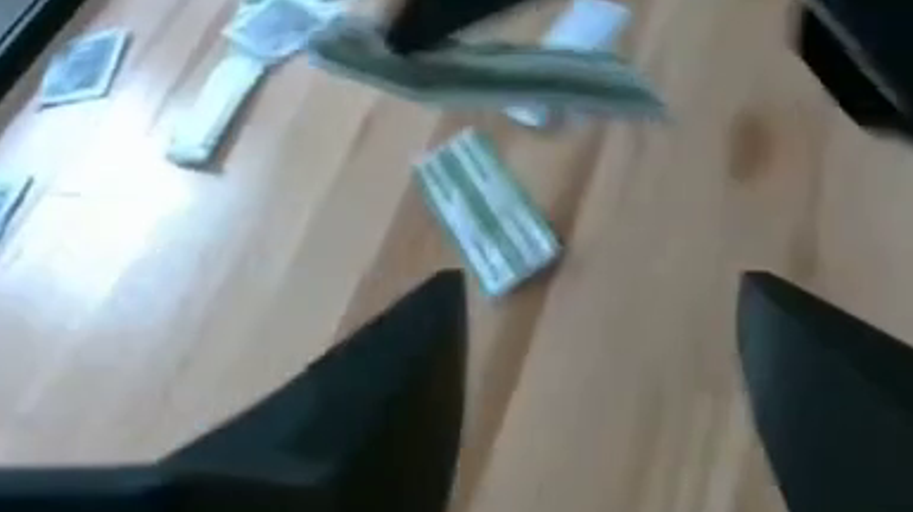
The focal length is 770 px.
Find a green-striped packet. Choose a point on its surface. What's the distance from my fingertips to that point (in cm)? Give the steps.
Where the fingertips would meet: pixel (612, 314), depth ≈ 11.0 cm
Green-striped packet: pixel (501, 233), depth ≈ 34.2 cm
Forward = object depth - fingertip depth = 34.2 - 11.0 = 23.2 cm
Right of the fingertips ≈ -2.8 cm
Down from the fingertips ≈ 0.5 cm
Distance = √(forward² + right² + down²) = √(23.2² + (-2.8)² + 0.5²) = 23.4 cm
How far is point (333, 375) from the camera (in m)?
0.071
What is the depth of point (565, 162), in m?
0.357
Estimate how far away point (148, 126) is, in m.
0.447
